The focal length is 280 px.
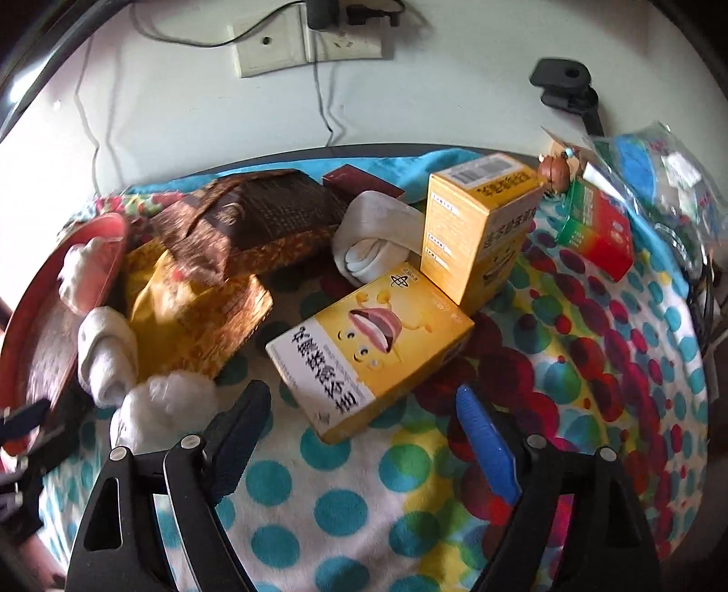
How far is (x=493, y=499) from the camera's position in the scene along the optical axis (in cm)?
9.8

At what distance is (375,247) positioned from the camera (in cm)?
14.1

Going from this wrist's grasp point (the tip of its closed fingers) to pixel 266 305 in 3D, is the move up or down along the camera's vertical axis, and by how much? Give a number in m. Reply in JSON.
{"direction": "up", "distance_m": 0.038}

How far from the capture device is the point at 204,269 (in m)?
0.102

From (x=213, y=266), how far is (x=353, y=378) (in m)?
0.074

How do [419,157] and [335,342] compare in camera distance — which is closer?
[335,342]

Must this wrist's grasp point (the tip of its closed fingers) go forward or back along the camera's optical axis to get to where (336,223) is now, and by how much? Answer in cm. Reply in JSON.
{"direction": "forward", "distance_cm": 3.4}

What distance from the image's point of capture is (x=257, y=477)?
11.2 centimetres

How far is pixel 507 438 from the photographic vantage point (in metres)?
0.071

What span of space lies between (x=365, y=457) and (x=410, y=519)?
0.123ft

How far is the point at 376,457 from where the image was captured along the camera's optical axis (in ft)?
0.384

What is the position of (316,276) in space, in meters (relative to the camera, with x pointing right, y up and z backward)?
(-0.031, 0.021, -0.183)

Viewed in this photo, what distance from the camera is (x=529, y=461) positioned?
0.202 feet

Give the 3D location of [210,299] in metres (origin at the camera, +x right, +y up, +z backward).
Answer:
(-0.082, 0.005, -0.135)

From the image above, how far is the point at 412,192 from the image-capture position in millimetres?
221

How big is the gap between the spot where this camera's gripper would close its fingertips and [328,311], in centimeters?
3.9

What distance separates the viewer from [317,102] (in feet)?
0.884

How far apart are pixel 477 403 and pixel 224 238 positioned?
0.403 ft

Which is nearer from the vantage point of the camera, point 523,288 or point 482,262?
point 482,262

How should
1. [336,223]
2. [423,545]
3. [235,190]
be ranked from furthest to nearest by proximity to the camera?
[336,223] → [235,190] → [423,545]

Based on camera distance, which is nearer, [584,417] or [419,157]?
[584,417]

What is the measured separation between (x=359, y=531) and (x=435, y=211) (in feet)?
0.469

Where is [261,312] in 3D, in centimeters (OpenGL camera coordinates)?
(-4.7, -0.2, -12.5)

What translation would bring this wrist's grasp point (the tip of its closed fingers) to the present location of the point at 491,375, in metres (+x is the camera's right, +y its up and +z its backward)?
(0.068, 0.001, -0.006)

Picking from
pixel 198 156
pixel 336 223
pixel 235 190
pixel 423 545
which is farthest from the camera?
pixel 198 156

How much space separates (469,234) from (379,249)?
55 millimetres

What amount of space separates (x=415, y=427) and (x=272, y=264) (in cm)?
10.3
